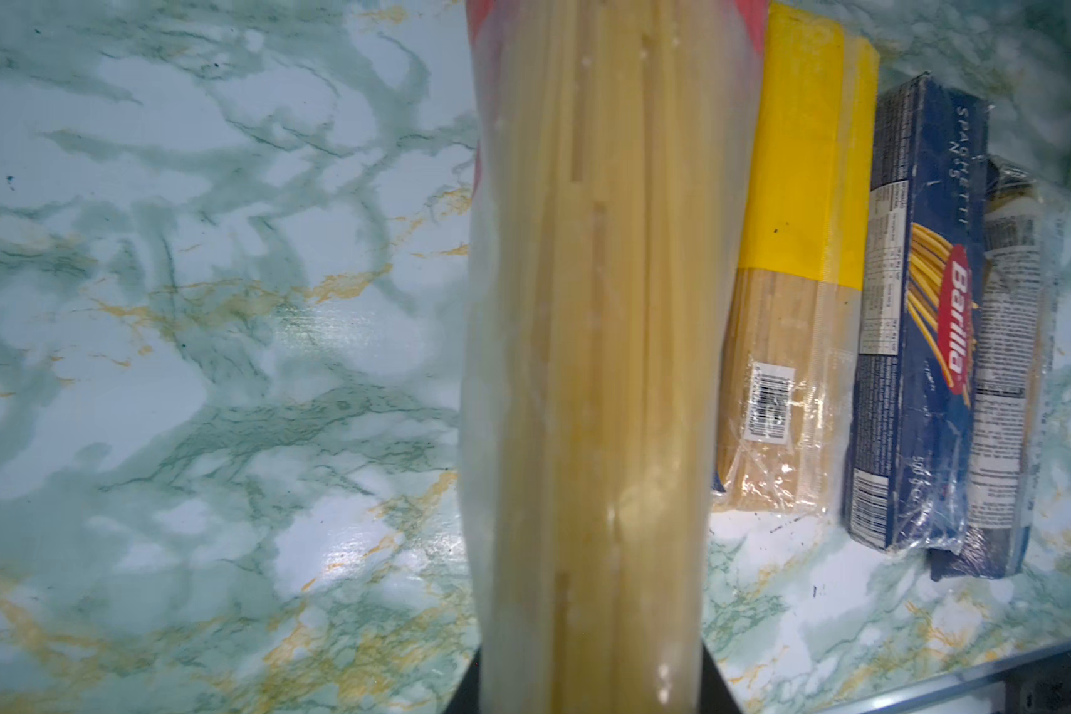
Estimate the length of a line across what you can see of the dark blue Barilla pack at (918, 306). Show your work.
Actual size ~ 26.5 cm
Edges: (901, 548), (935, 81)
Apparent size = sqrt((935 - 901)**2 + (548 - 81)**2) = 468 px
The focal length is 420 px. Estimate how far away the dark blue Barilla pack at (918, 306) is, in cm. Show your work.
Depth = focal length * actual size / apparent size = 420 * 26.5 / 468 = 23.8 cm
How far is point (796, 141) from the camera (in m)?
0.232
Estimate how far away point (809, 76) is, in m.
0.235
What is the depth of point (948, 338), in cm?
25.2
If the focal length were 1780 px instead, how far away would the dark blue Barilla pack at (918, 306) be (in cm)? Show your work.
Depth = focal length * actual size / apparent size = 1780 * 26.5 / 468 = 100.8 cm
